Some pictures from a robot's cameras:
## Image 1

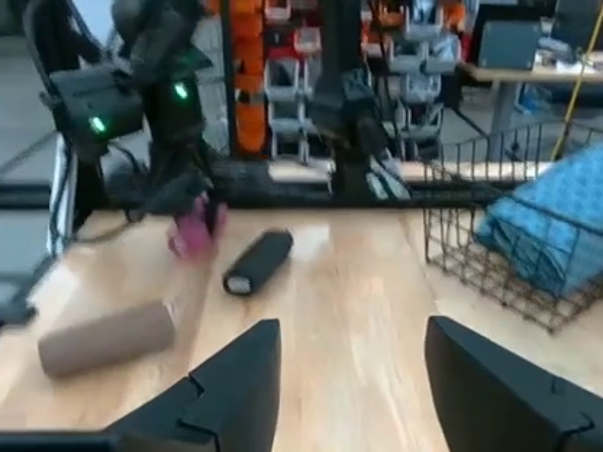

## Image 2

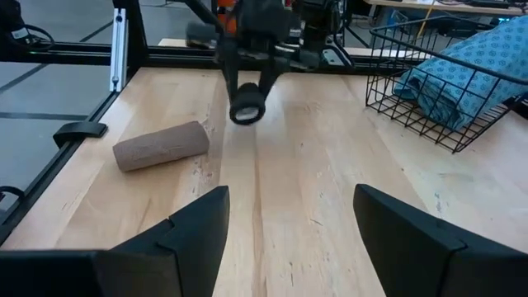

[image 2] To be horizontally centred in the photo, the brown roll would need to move right.
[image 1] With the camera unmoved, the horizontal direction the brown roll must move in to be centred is right.
